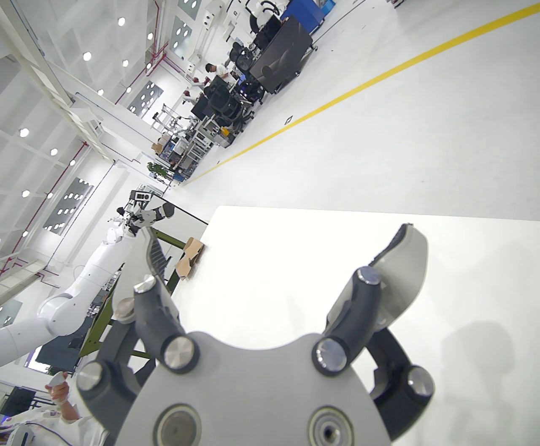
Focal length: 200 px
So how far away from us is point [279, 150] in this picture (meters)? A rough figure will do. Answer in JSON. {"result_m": 1.81}
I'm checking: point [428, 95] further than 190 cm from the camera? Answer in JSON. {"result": false}
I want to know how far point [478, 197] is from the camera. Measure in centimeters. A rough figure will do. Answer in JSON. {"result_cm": 62}
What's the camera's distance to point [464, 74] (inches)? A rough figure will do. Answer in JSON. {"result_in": 33}
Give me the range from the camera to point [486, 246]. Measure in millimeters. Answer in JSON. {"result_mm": 179}
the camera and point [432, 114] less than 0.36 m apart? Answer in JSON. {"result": false}
